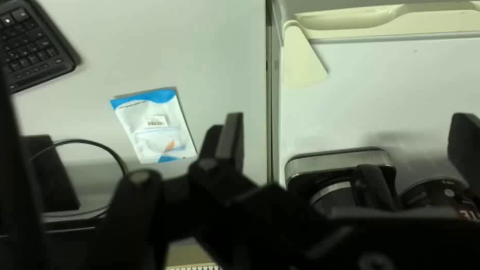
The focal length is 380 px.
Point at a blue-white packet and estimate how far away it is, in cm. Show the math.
Location: (158, 129)
Opposite edges: (127, 135), (184, 117)
Apparent size = √((184 - 127)² + (135 - 117)²) = 60 px
Physical size ≈ 14.1 cm
Depth = focal length · physical size / apparent size = 380 · 14.1 / 60 = 89.3 cm
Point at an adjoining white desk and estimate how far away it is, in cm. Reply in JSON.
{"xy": [153, 3], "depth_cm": 68.6}
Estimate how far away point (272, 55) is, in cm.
73.4
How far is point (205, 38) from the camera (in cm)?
73.5
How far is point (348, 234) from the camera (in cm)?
7.9
